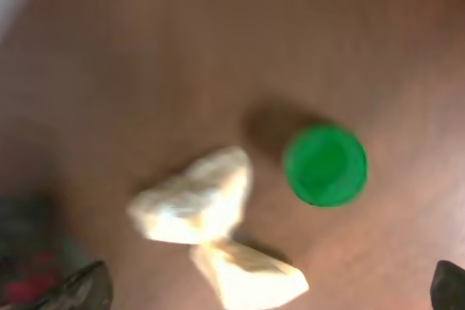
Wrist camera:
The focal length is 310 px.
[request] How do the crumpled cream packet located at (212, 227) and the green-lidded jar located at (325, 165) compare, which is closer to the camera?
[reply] The green-lidded jar
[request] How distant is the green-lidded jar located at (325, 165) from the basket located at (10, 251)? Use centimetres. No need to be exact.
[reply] About 37 centimetres
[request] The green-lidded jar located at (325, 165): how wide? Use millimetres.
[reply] About 67 millimetres
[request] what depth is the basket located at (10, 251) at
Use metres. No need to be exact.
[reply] About 0.35 metres
